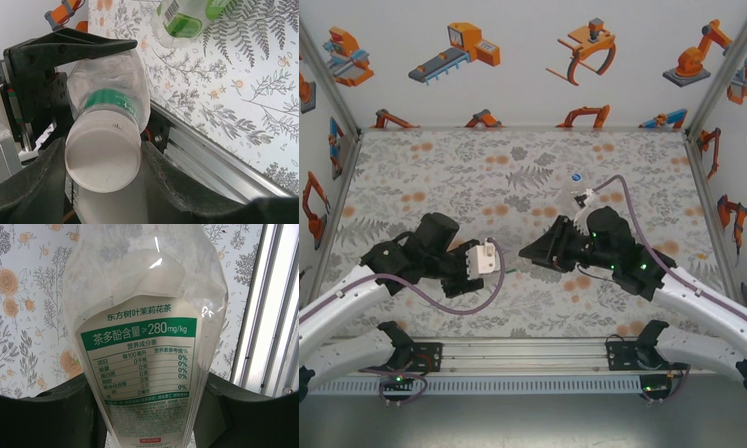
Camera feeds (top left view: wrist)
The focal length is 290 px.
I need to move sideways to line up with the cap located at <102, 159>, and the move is 1 millimetre left.
